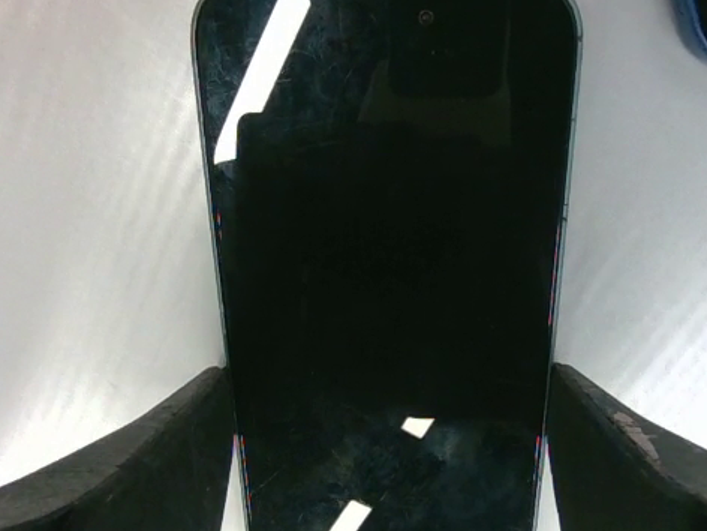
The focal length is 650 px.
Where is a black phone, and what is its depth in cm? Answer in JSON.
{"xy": [390, 212], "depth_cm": 12.9}
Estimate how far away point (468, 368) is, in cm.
14.1
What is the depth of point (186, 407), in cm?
11.5
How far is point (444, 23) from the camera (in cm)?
11.8
